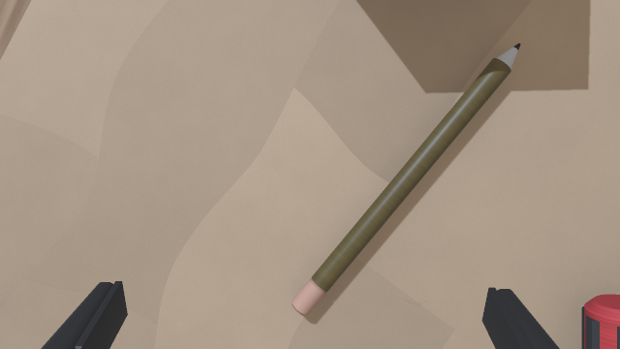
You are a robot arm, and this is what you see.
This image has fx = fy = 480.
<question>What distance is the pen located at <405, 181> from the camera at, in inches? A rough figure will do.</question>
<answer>The camera is separated from the pen located at <405, 181> by 7 inches.</answer>
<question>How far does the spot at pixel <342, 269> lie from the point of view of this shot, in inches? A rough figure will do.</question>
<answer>Seen from the camera, the spot at pixel <342, 269> lies at a depth of 7 inches.</answer>
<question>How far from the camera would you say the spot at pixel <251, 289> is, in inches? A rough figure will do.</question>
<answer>Looking through the camera, the spot at pixel <251, 289> is about 7 inches away.</answer>
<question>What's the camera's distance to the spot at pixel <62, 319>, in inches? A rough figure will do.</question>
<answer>The distance between the lens and the spot at pixel <62, 319> is 7 inches.</answer>
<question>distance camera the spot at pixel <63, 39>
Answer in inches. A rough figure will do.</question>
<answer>The depth of the spot at pixel <63, 39> is 7 inches.</answer>
